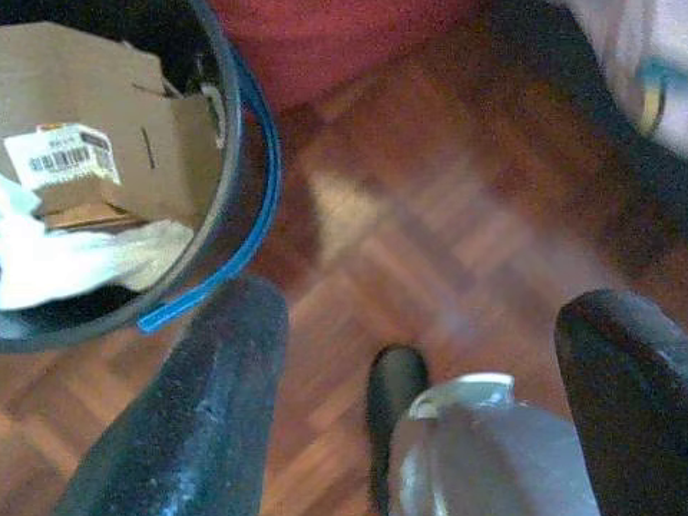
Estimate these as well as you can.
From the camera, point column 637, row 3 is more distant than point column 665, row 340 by 0.272 m.
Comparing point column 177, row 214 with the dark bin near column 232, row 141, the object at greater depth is point column 177, row 214.
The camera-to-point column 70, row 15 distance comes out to 0.460 m.
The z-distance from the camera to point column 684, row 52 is 0.336 m.
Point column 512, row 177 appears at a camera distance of 0.640 m.
